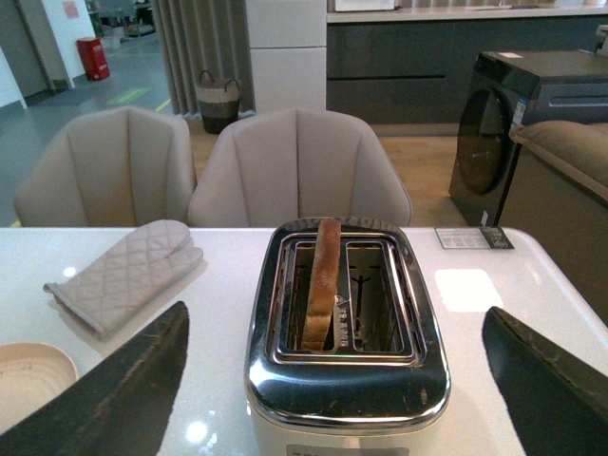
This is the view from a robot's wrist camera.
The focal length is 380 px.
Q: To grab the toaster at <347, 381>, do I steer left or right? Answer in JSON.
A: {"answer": "right"}
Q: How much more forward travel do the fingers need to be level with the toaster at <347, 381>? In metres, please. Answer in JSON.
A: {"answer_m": 0.101}
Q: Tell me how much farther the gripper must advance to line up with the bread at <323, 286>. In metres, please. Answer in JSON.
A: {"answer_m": 0.160}
